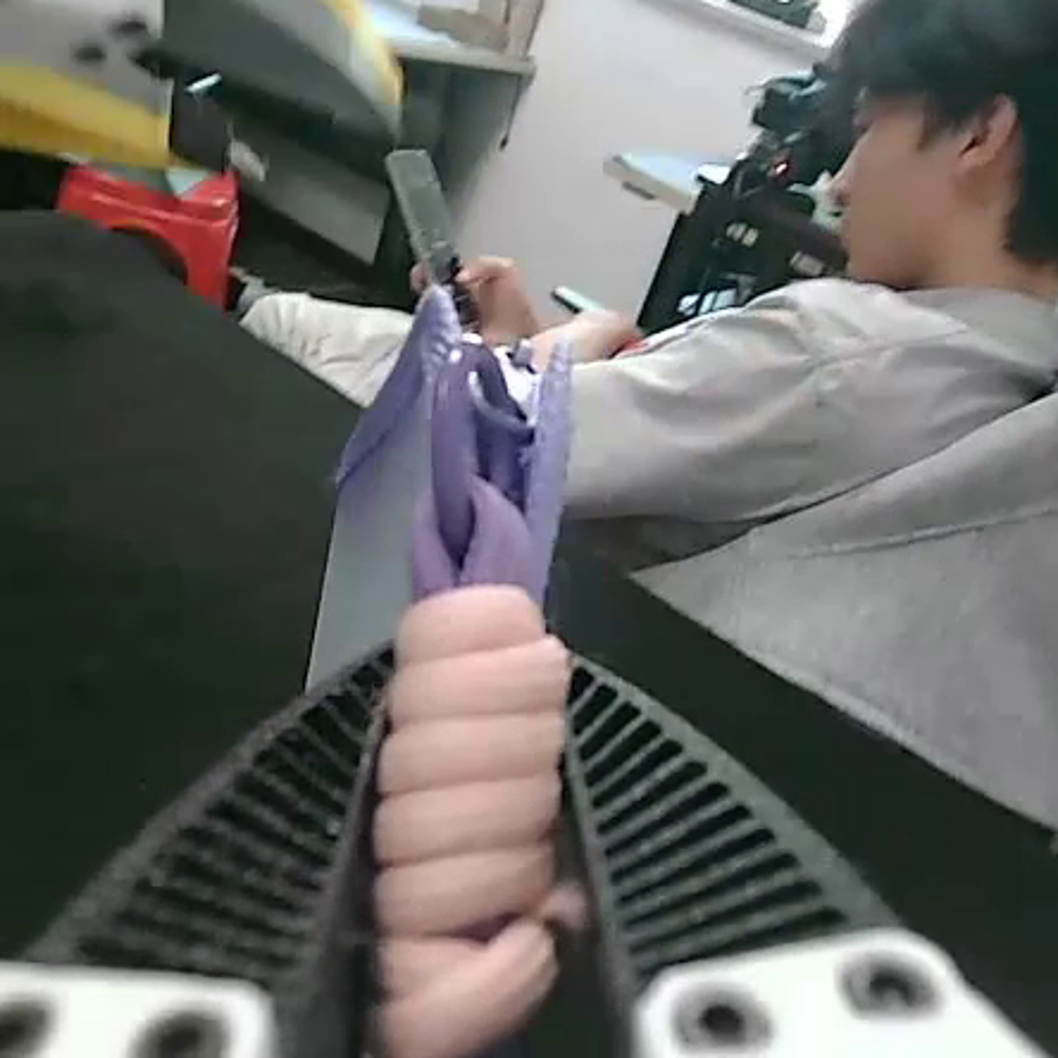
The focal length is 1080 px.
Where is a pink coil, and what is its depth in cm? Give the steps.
Pixel: (465, 813)
Endpoints: (376, 825), (557, 818)
Apparent span = √((557 − 376)² + (825 − 818)²) = 181 px
Physical span ≈ 1.8 cm
Depth = focal length × physical span ÷ apparent span = 1080 × 1.8 ÷ 181 = 10.7 cm
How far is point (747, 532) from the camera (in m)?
0.662
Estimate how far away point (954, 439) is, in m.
0.624
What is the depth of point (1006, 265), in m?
0.692
